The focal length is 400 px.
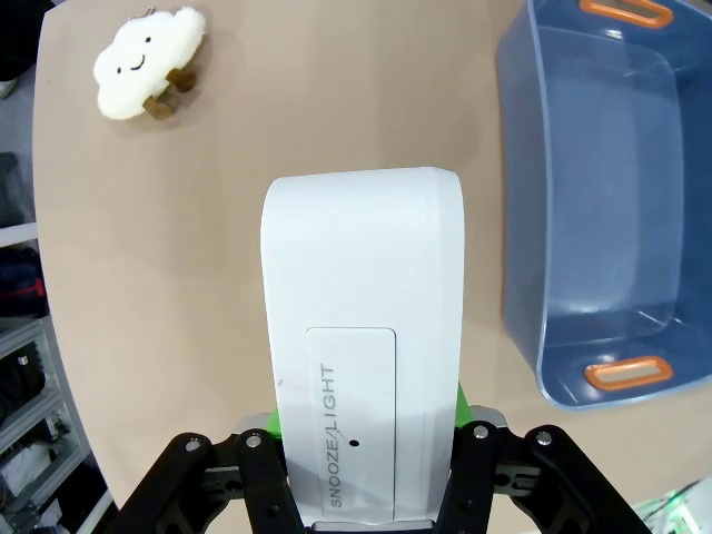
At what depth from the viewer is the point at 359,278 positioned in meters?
0.087

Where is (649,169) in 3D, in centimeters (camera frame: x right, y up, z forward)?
(25.0, 8.8, 27.1)

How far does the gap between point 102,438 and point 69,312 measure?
5.66 inches

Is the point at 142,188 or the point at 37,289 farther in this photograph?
the point at 37,289

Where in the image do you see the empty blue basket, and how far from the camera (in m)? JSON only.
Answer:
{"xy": [534, 223], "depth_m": 0.219}

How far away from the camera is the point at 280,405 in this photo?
0.098 metres

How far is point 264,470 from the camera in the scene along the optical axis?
0.089 m

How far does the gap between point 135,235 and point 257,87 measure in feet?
0.515

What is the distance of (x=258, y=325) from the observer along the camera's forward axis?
0.316 metres

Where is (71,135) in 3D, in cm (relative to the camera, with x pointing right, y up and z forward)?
(-25.5, 12.4, 28.5)

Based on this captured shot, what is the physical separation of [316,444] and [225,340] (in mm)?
242

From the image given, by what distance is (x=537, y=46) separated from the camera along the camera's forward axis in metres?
0.179

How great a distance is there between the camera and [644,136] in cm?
26.5

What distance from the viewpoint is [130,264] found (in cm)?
30.8

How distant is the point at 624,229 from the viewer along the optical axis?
284 mm

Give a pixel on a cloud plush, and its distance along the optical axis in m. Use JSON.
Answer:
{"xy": [148, 63], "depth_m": 0.238}

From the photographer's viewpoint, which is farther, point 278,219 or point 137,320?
point 137,320

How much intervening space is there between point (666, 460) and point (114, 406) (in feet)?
2.043

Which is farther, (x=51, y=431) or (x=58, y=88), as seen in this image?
(x=51, y=431)
